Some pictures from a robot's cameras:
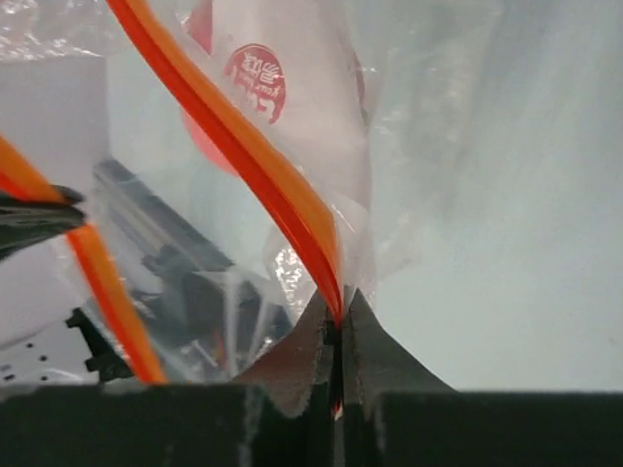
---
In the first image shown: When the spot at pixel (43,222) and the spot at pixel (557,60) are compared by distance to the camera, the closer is the spot at pixel (43,222).
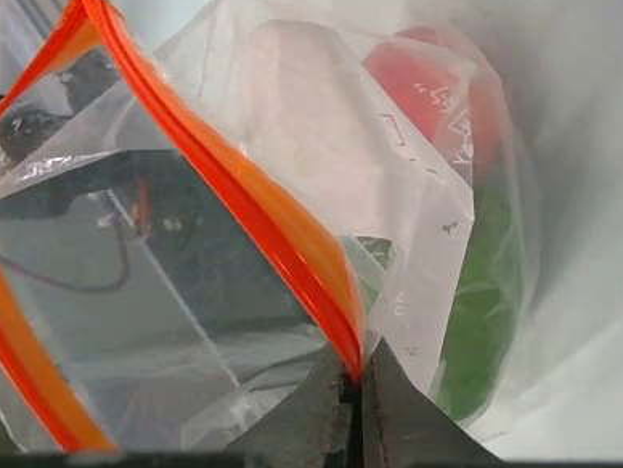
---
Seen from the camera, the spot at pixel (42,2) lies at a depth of 624 mm.
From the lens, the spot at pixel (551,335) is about 303 mm away.
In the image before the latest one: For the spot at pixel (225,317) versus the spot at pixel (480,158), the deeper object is the spot at pixel (225,317).
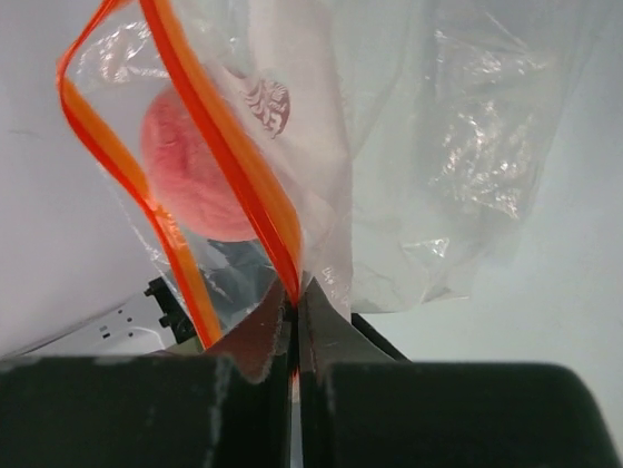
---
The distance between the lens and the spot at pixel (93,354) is 495 mm.
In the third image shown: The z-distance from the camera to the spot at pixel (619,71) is 199 mm.
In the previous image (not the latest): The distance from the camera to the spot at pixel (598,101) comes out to 257 mm.
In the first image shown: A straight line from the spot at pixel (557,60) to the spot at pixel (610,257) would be 109 mm long.
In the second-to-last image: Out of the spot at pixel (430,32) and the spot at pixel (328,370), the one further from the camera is the spot at pixel (430,32).
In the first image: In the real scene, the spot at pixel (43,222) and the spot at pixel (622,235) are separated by 271 mm, point to point.
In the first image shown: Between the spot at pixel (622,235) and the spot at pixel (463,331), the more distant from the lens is the spot at pixel (463,331).
